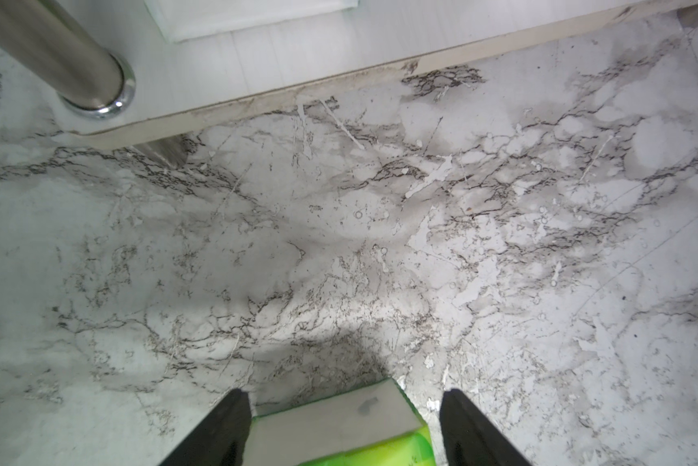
Estimate the distance between the fingertips and the chrome shelf leg at (69, 62).
[A] 0.312 m
[B] 0.147 m
[B]
